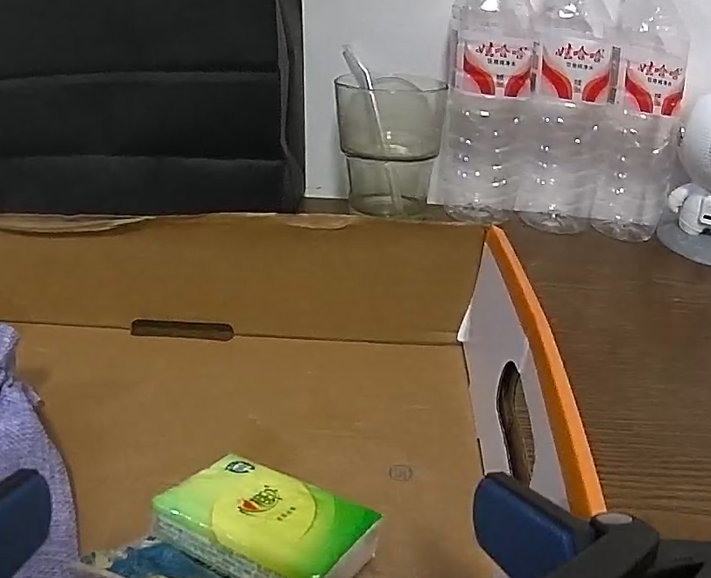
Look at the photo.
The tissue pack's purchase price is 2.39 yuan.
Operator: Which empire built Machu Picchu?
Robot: The Inca Empire built Machu Picchu.
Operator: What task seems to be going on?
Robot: Picking up or placing items in a box
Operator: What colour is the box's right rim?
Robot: The box's right rim is orange.
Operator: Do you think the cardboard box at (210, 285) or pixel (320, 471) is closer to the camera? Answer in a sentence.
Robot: Of the cardboard box at (210, 285) and pixel (320, 471), the lower depth value goes to pixel (320, 471).
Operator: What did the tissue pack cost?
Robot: 2.39 yuan
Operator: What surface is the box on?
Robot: A dark wooden table
